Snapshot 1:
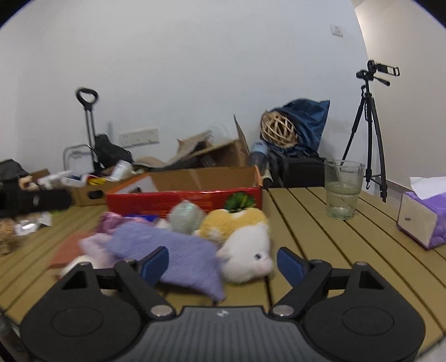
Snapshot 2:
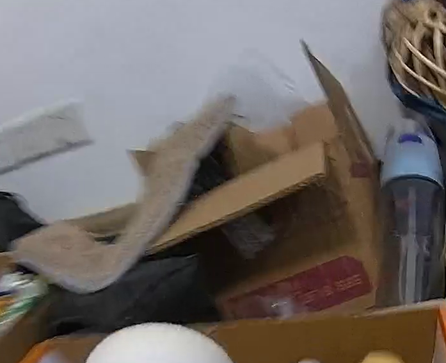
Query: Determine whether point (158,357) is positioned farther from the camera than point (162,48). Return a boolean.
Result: false
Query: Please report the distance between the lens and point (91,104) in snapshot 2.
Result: 89.5 cm
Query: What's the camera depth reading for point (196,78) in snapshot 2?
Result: 85.5 cm
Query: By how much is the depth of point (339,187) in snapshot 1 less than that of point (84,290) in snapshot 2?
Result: 10.8 cm
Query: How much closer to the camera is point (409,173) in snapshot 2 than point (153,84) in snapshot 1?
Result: 55.2 cm
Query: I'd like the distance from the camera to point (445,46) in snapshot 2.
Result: 63.1 cm
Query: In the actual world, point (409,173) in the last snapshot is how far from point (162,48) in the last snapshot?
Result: 53.4 cm
